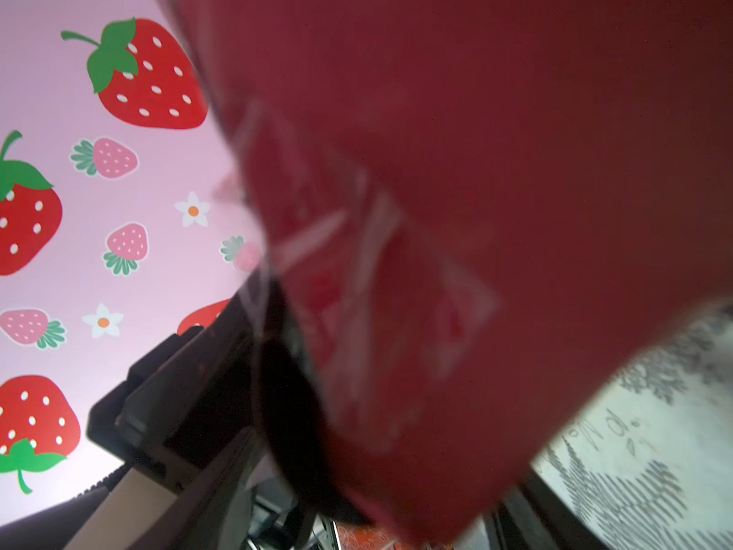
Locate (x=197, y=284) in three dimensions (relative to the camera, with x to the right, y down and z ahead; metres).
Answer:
(-0.342, 0.018, 0.627)

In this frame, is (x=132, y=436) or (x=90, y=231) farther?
(x=90, y=231)

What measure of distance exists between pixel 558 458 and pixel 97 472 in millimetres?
847

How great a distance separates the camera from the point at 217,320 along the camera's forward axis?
0.111 meters

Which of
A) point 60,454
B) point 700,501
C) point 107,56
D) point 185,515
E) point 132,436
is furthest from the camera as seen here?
point 60,454

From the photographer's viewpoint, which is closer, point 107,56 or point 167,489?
point 167,489

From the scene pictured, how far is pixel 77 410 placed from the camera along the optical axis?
0.603 meters

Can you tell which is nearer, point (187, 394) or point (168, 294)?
point (187, 394)

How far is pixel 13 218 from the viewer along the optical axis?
0.523 m

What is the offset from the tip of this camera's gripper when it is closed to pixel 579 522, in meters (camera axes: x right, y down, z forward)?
(0.042, -0.003, -0.035)

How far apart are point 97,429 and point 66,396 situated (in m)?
0.677

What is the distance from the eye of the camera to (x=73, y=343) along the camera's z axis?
0.582 metres

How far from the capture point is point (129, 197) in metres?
0.567

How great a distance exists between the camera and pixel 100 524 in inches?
4.09

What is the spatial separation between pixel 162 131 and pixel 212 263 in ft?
0.796

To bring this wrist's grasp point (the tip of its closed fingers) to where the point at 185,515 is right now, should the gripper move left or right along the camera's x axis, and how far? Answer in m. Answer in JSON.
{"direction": "left", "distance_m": 0.036}

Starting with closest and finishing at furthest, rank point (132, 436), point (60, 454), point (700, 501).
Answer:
point (700, 501), point (132, 436), point (60, 454)

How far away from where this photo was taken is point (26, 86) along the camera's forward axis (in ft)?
1.636

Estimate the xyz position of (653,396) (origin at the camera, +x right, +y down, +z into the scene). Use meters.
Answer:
(0.084, 0.033, 0.090)

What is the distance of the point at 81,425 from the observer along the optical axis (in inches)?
23.99

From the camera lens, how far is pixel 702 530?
0.307ft

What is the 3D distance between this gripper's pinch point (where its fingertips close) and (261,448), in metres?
0.038

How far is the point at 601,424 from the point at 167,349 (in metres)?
0.187

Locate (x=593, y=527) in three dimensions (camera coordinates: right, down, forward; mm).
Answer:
(109, 113, 149)

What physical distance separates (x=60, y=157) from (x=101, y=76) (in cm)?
14.9

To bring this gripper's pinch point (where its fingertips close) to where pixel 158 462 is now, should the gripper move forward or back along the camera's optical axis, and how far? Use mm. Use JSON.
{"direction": "forward", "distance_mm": 30}

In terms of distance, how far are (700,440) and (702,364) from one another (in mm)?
24
